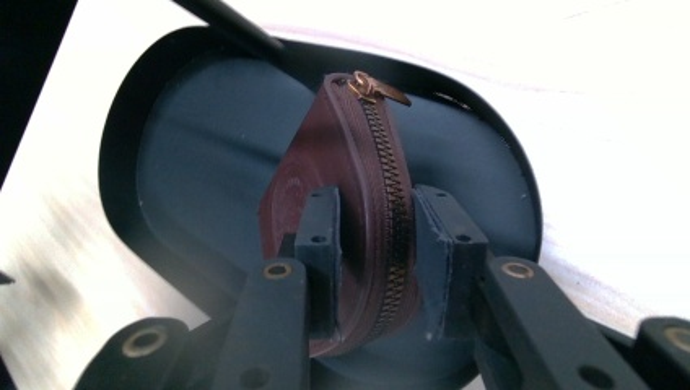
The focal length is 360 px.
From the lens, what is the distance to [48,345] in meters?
0.301

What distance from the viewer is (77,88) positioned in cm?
35.2

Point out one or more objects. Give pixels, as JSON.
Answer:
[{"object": "brown zip pouch", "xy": [342, 220]}]

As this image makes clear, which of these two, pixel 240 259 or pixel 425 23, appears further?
pixel 240 259

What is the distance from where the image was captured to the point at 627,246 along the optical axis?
0.132m

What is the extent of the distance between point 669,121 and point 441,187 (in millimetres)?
87

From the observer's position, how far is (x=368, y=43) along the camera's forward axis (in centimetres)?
19.9

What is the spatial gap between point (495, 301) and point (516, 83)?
12.7 cm

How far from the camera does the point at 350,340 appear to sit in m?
0.122

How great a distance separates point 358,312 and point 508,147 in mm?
99

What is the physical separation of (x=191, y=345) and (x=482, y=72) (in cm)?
16.4

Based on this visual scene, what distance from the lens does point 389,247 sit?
0.335 feet

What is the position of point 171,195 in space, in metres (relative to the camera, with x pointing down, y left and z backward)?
(0.001, 0.127, -0.260)

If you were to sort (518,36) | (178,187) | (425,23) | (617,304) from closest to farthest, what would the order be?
1. (617,304)
2. (518,36)
3. (425,23)
4. (178,187)

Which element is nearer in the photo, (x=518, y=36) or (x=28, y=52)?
(x=518, y=36)

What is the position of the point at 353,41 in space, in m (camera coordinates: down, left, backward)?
(-0.089, -0.006, -0.204)

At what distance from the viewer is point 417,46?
0.185 meters

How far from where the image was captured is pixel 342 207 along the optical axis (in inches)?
4.72
